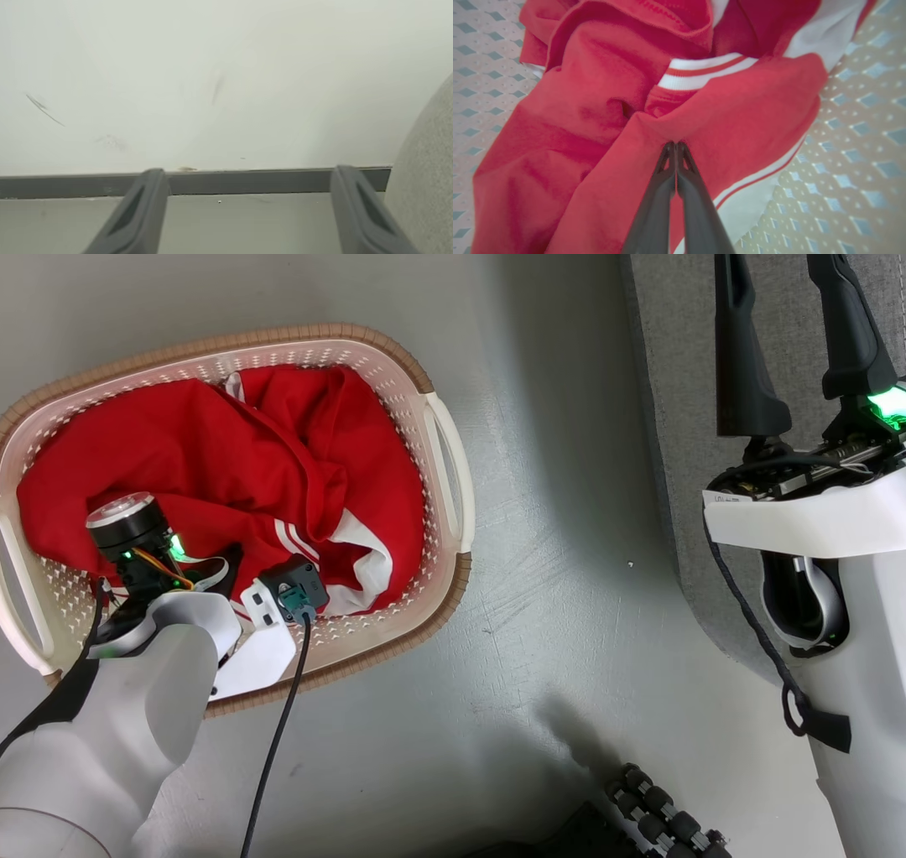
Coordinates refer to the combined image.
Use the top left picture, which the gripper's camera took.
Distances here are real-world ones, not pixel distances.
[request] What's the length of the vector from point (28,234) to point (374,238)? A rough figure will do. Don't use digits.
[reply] seventy centimetres
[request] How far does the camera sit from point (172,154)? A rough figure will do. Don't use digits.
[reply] sixty-seven centimetres
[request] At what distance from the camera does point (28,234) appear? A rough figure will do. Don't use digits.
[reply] sixty-seven centimetres
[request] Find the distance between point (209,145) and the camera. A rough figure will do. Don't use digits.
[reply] sixty-five centimetres
